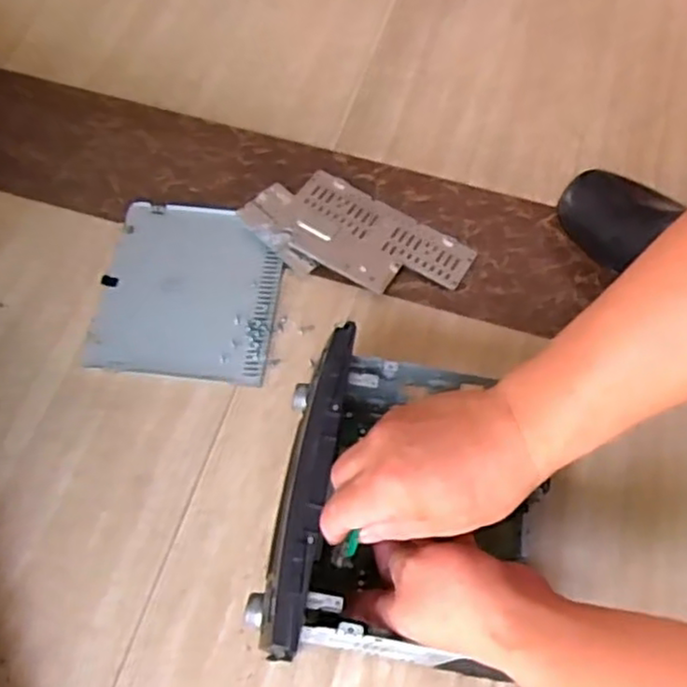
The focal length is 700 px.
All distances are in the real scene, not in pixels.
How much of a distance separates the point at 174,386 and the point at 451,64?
1.605 ft

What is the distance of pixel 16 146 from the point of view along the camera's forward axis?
28.23 inches

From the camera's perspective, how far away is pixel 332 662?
497mm

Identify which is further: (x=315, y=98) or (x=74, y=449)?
(x=315, y=98)

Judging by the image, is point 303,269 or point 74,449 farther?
point 303,269

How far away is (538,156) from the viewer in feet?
2.411

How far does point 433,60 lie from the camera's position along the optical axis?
2.621 ft

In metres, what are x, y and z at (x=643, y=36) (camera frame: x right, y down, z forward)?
(0.356, -0.364, 0.833)

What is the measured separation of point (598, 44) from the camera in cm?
83.1

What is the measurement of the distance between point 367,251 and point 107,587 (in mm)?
355

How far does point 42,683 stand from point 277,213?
426 millimetres

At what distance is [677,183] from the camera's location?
71.5 centimetres

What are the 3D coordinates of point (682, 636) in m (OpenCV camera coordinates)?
(0.147, 0.126, 0.303)

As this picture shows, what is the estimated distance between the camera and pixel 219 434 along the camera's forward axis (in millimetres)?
575

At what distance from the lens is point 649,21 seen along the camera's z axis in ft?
2.787

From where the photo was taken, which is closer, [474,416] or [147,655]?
[474,416]

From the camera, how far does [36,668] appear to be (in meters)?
0.494

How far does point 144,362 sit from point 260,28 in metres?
0.434

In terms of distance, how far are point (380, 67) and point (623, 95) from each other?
275mm

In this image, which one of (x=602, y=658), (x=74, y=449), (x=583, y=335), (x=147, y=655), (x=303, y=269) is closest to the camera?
(x=602, y=658)

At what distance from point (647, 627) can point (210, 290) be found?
447 millimetres

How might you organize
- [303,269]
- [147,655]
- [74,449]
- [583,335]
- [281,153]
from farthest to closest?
[281,153], [303,269], [74,449], [147,655], [583,335]

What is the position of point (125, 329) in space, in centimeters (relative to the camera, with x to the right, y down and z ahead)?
(-19.2, -1.3, 62.0)
